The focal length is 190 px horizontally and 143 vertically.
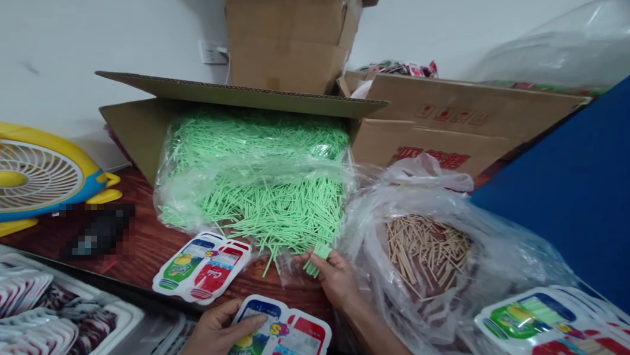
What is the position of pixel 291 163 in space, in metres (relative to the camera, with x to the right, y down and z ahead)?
(-0.067, -0.051, 0.522)

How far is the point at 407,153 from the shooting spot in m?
0.692

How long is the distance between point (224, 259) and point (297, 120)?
20.92 inches

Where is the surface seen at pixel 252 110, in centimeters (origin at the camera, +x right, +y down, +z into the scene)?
(-19.9, -27.8, 59.3)

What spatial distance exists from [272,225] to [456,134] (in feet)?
2.150

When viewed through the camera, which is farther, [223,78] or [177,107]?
[223,78]

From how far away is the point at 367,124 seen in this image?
1.637 ft

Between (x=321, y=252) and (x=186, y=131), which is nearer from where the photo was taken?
(x=321, y=252)

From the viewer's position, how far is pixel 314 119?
0.610 metres

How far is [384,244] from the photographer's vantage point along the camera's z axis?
450 millimetres

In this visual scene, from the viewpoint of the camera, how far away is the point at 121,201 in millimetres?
437

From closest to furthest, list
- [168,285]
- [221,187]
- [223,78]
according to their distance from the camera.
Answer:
1. [168,285]
2. [221,187]
3. [223,78]

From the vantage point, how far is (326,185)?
1.798ft

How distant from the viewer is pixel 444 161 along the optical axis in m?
0.713

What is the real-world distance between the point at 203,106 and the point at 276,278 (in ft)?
2.100

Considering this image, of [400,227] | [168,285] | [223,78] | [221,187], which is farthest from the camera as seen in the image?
[223,78]

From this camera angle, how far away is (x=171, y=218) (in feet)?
1.310

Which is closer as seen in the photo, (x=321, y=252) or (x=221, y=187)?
(x=321, y=252)

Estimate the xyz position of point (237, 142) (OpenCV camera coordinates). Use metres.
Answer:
(-0.213, -0.127, 0.498)

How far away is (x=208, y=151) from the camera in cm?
48.5

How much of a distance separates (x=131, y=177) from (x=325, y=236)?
2.159 feet

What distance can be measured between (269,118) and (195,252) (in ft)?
1.697

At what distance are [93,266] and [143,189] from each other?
0.286 metres
